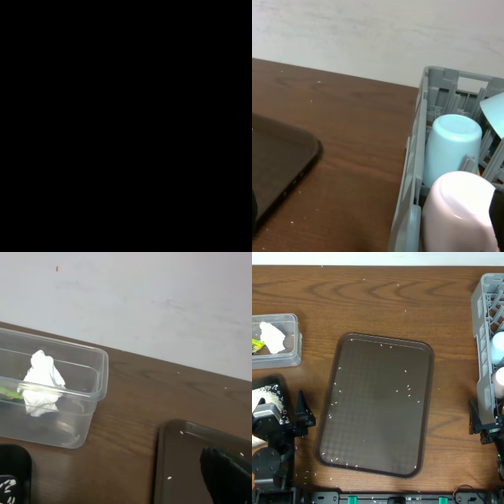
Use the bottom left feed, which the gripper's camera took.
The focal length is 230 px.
the tub at pixel [78, 417] left or right of hand:
left
